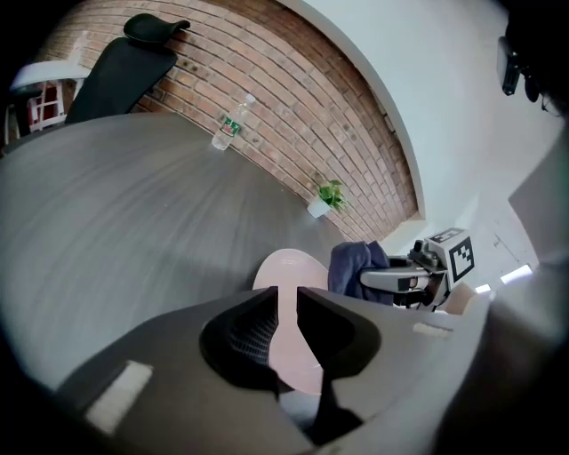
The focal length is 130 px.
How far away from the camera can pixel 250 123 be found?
19.98 inches

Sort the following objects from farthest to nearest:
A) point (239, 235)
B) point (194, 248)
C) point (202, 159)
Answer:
1. point (202, 159)
2. point (239, 235)
3. point (194, 248)

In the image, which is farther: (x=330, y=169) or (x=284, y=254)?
(x=330, y=169)

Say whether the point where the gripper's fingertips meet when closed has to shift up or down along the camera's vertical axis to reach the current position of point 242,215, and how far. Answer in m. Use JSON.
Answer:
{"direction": "up", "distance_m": 0.073}

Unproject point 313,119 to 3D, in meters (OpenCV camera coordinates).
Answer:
(0.123, -0.493, 0.531)

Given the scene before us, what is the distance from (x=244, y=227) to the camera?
0.890 feet

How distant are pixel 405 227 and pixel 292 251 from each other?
4.664 feet

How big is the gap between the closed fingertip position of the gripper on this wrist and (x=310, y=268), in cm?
20.1

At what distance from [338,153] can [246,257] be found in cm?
70.3

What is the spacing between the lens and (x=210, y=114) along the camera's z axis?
0.45 m

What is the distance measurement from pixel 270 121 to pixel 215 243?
0.59 meters

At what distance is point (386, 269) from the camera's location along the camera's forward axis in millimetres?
165

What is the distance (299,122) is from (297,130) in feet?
0.13

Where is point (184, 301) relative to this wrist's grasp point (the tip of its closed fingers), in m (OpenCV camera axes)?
(-0.122, 0.033, 0.004)

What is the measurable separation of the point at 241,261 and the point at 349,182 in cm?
79.6

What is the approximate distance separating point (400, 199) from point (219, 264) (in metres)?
1.31

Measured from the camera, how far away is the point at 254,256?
9.40 inches

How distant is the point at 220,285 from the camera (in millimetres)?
159

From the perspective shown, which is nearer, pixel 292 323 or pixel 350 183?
pixel 292 323

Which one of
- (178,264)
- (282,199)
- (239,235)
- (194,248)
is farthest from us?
(282,199)

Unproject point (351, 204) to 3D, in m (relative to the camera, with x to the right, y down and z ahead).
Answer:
(0.452, -0.135, 0.882)

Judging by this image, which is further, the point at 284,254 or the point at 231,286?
the point at 284,254

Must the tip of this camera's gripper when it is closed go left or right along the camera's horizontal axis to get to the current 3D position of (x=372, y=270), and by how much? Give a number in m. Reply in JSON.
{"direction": "right", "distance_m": 0.117}

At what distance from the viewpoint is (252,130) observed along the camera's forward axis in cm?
52.8

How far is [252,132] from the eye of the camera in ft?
1.76

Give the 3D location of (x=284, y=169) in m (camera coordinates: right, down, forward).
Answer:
(-0.012, -0.287, 0.670)

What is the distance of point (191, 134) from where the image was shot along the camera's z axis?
1.206 feet
